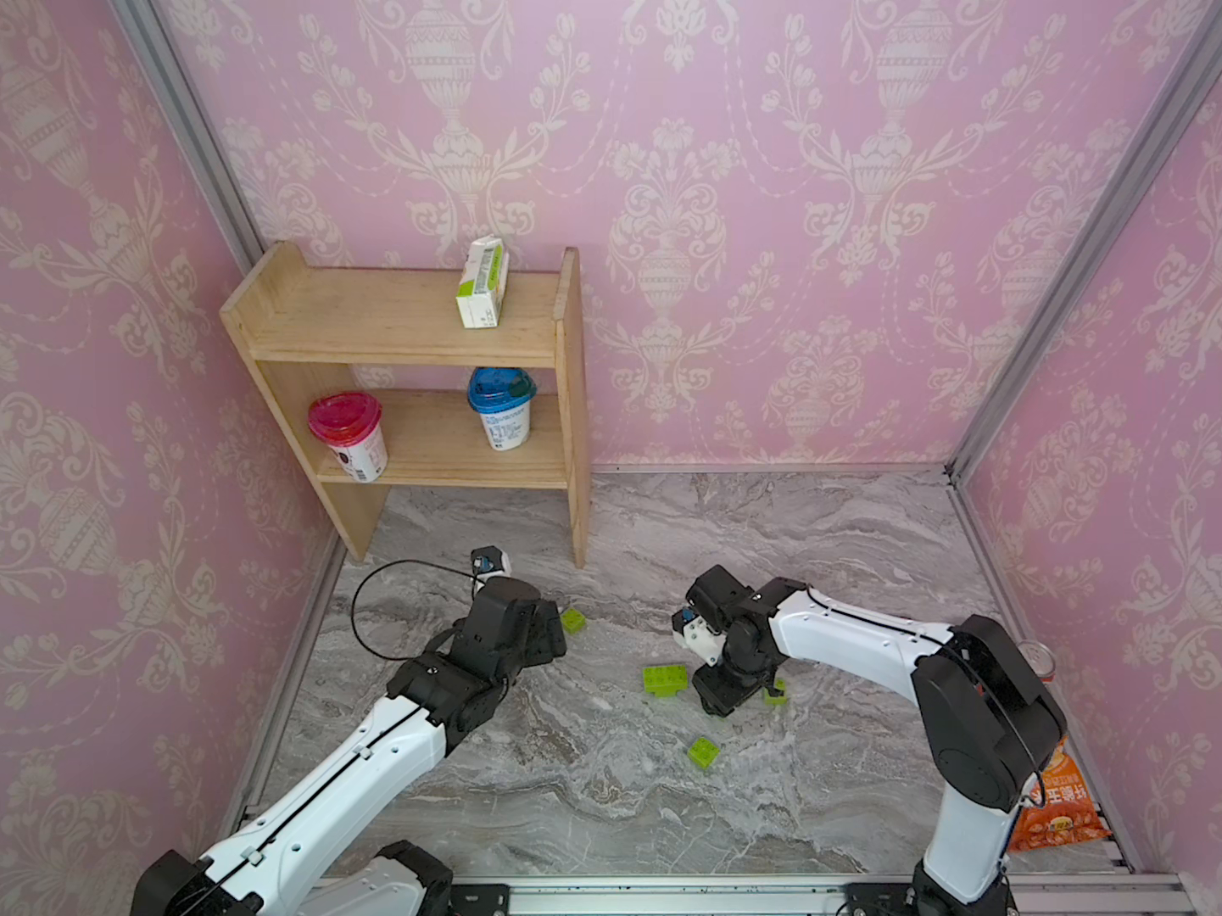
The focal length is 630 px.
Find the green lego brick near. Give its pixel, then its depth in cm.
(704, 752), 86.8 cm
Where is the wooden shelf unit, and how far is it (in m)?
(373, 403), 0.875 m
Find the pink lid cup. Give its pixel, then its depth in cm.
(364, 457), 87.0 cm
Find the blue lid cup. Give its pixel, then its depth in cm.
(503, 406), 88.1 cm
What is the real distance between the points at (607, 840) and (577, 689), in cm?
21.5
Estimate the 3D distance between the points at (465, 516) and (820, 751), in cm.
71.3
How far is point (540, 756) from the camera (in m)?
0.880
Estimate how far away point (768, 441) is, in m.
1.215
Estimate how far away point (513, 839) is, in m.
0.816
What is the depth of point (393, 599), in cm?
104.7
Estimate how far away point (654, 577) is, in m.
1.074
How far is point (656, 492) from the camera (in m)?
1.199
